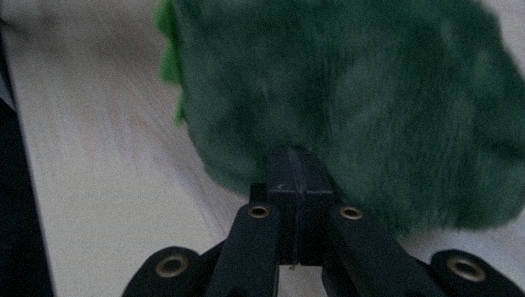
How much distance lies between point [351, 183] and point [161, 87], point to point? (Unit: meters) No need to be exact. Roughly 0.15 meters.
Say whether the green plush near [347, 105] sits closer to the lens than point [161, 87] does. Yes.
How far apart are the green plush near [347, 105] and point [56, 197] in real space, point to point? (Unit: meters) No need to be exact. Roughly 0.17 meters.
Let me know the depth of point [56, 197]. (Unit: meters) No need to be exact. Roughly 0.16 meters.
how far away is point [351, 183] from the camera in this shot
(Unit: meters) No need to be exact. Roughly 0.09 meters.
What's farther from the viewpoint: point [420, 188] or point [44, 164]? Point [44, 164].
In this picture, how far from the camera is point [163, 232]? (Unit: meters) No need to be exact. Roughly 0.14 meters.
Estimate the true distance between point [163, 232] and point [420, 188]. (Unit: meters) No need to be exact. Roughly 0.12 meters.
